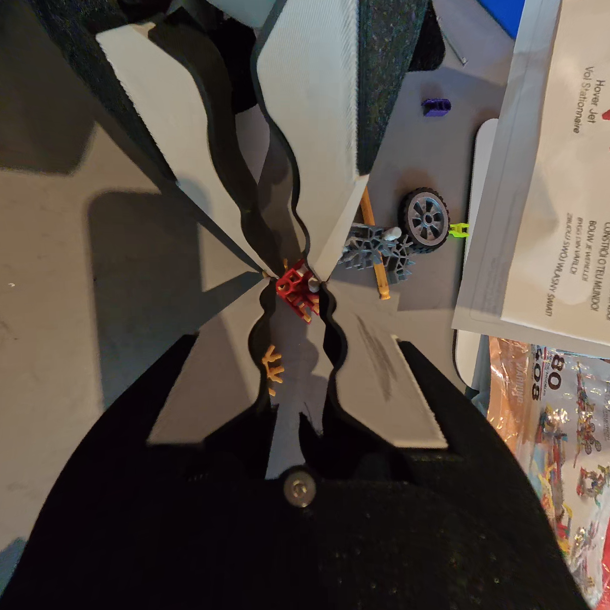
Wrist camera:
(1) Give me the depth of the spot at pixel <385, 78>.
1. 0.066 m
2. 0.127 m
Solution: 1
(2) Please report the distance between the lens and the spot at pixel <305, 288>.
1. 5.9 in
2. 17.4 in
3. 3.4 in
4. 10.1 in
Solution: 1
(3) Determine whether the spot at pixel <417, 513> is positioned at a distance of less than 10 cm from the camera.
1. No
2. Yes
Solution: 2
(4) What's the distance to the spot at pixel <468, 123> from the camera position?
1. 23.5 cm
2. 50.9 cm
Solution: 1
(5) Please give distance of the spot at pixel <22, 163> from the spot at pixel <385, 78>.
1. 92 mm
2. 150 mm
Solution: 2
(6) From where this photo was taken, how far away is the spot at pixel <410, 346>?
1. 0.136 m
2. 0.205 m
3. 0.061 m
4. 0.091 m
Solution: 4
